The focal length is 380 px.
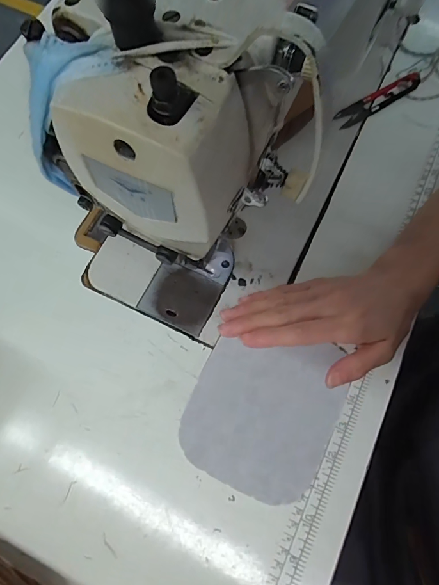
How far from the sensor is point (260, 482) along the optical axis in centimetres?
30.1

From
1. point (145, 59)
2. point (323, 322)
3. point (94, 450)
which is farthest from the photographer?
point (94, 450)

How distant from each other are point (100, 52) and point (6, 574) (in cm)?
33.1

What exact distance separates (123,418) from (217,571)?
13.4 cm

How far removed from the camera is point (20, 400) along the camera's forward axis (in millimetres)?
326

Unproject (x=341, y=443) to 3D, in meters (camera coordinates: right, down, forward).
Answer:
(0.100, 0.124, 0.314)

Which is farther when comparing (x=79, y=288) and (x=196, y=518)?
(x=79, y=288)

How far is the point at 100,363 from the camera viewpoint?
33.1 centimetres

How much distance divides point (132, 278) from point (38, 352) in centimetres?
10.4

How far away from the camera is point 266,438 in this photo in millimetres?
313

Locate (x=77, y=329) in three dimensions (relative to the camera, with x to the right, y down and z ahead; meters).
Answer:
(-0.129, 0.034, 0.347)

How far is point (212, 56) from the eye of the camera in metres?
0.15

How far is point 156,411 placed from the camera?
1.048 feet

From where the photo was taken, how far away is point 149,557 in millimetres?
288

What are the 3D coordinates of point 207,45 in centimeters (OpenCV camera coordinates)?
(-0.5, -9.8, 15.1)

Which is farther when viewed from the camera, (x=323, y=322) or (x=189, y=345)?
(x=189, y=345)

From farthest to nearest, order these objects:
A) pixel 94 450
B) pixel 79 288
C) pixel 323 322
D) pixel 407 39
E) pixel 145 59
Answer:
pixel 407 39 > pixel 79 288 > pixel 94 450 > pixel 323 322 > pixel 145 59

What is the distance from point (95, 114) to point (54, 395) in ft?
0.83

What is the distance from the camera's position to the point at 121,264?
366mm

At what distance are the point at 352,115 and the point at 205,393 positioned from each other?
1.093 feet

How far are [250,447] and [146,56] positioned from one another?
0.905 ft

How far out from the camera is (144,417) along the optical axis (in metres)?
0.32
